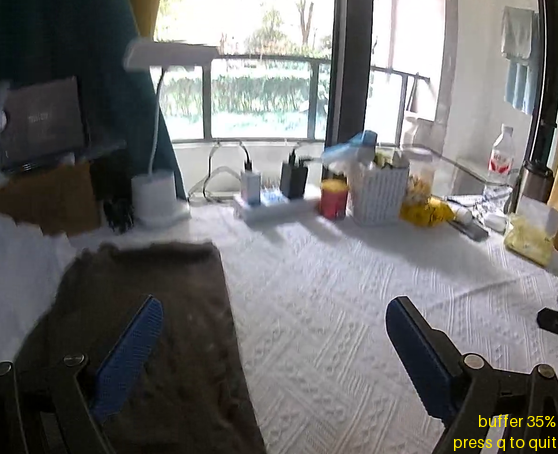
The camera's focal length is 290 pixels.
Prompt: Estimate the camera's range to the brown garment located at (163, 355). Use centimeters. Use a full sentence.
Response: Along the camera's viewing axis, the brown garment located at (163, 355) is 24.3 centimeters out.

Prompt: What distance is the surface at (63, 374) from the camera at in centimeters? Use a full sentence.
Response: Looking through the camera, the surface at (63, 374) is about 5.3 centimeters away.

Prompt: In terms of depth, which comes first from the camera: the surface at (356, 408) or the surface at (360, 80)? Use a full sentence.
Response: Comparing how far the surface at (356, 408) and the surface at (360, 80) are from the camera, the nearer is the surface at (356, 408).

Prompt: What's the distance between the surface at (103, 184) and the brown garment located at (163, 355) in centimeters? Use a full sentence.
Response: A string stretched from the surface at (103, 184) to the brown garment located at (163, 355) would measure 37.9 centimeters.

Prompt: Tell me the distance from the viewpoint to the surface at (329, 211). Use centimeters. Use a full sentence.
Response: In this image, the depth of the surface at (329, 211) is roughly 53.9 centimeters.

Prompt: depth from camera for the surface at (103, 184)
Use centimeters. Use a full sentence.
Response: The surface at (103, 184) appears at a camera distance of 47.3 centimeters.

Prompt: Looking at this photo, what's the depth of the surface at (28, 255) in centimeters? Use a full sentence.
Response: The picture puts the surface at (28, 255) at a depth of 27.7 centimeters.

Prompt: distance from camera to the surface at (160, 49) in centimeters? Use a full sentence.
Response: As far as I can tell, the surface at (160, 49) is 29.2 centimeters from the camera.

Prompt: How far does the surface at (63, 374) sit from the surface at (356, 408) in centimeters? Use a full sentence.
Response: The surface at (356, 408) and the surface at (63, 374) sit about 24.3 centimeters from each other.

